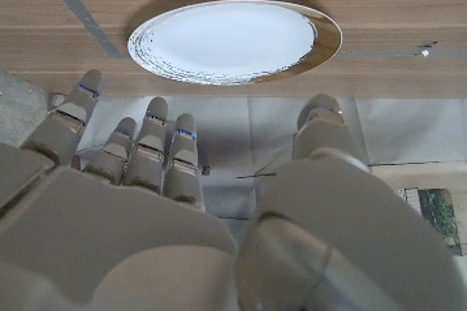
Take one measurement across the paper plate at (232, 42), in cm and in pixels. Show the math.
True size ≈ 25.0 cm
Opposite edges: (129, 42), (340, 42)
Size in the image = 340 − 129 = 211 px
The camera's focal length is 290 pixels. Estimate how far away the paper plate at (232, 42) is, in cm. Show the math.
Distance = focal length × true size ÷ size in the image = 290 × 25.0 ÷ 211 = 34.4 cm
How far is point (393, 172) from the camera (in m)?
0.621
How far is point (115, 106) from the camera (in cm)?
70.6
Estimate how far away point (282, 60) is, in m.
0.422
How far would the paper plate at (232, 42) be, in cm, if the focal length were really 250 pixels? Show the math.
Distance = focal length × true size ÷ size in the image = 250 × 25.0 ÷ 211 = 29.6 cm
